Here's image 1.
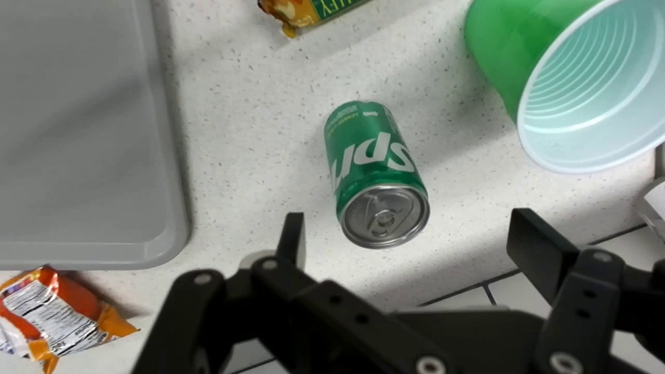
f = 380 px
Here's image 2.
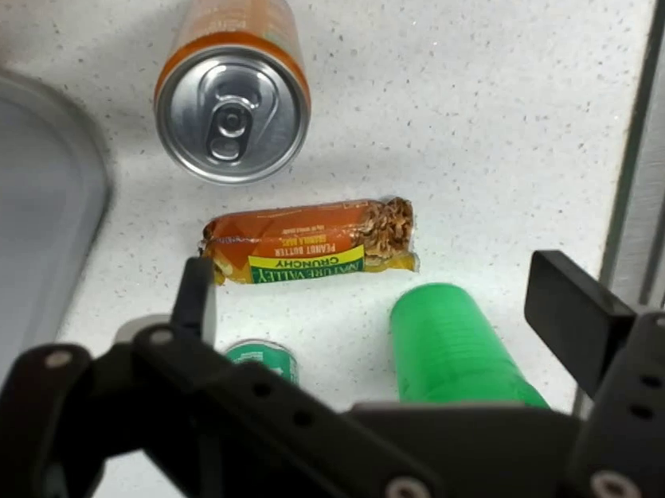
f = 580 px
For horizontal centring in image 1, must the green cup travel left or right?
Left.
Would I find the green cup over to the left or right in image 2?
Right.
